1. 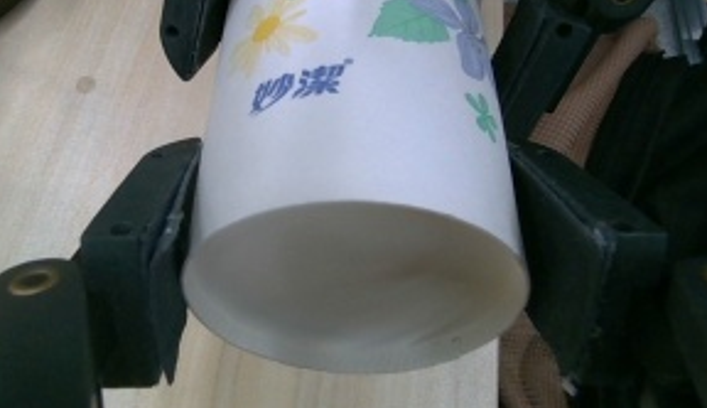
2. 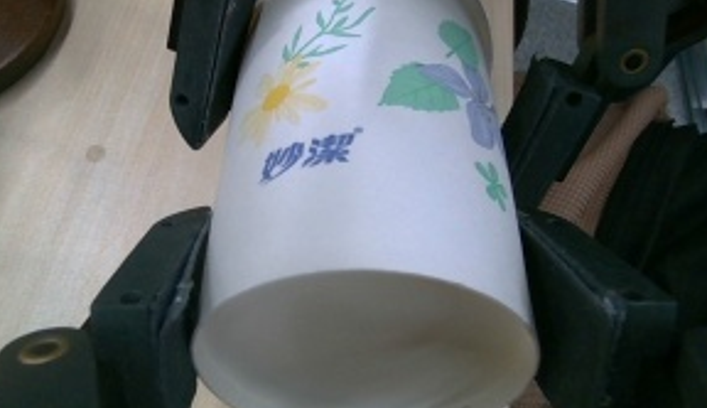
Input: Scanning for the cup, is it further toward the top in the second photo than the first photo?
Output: No.
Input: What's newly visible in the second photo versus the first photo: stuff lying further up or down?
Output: Up.
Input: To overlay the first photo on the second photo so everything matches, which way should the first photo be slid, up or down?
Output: Down.
